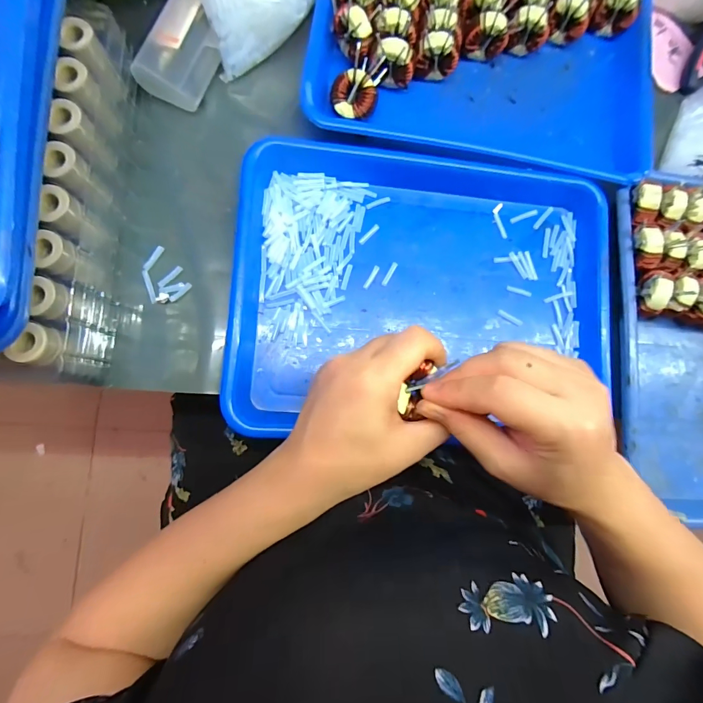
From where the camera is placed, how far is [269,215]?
32.4 cm

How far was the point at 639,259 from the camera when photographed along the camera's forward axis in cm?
34.5

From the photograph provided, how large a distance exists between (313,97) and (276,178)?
3.03 inches

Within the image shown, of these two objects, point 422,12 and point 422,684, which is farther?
point 422,12

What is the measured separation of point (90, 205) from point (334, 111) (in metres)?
0.221

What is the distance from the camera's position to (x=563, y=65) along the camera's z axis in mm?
390

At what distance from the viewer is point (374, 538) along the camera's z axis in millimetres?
243

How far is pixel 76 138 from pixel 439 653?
0.399 m

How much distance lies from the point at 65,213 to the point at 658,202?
0.493 metres

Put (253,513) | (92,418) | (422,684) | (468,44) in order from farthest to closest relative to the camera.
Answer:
(92,418) > (468,44) > (253,513) > (422,684)

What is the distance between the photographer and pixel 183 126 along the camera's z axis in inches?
13.36

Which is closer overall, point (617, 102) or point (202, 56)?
point (202, 56)

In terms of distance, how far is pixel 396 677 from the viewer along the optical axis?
0.532 ft

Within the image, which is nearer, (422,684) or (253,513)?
(422,684)

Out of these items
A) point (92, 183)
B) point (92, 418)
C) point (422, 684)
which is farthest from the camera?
point (92, 418)

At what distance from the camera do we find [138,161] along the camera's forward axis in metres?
0.324

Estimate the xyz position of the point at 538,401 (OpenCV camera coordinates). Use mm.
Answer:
(91, 25, 182)

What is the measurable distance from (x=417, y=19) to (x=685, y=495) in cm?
50.4

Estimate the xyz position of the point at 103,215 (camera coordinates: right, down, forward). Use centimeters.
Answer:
(-19.6, -10.7, 29.4)

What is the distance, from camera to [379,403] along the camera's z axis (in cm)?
21.5

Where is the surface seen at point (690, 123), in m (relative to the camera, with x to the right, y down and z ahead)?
(0.348, -0.234, 0.383)

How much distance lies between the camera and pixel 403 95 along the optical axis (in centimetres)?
36.3

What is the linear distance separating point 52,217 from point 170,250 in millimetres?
81
